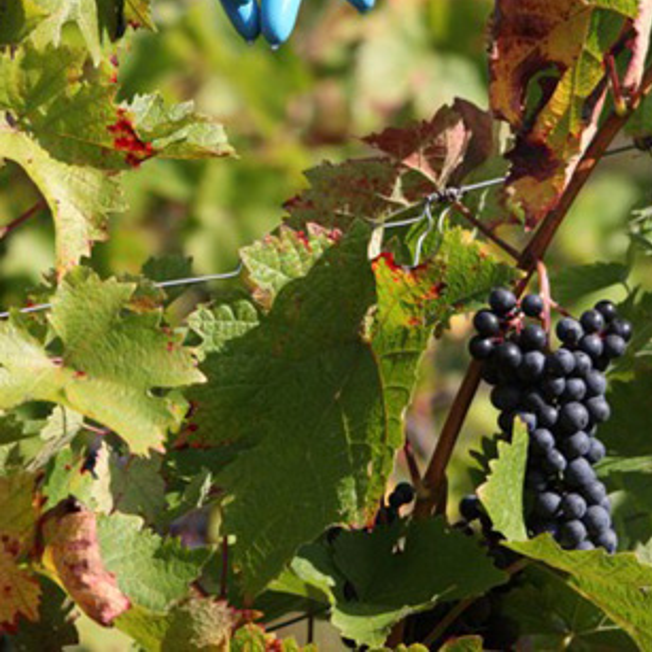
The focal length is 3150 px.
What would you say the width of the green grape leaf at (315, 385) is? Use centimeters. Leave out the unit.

11

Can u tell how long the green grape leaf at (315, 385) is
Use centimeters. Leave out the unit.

16

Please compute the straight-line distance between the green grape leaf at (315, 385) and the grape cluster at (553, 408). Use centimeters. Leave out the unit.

12

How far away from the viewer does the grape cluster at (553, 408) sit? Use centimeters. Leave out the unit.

155

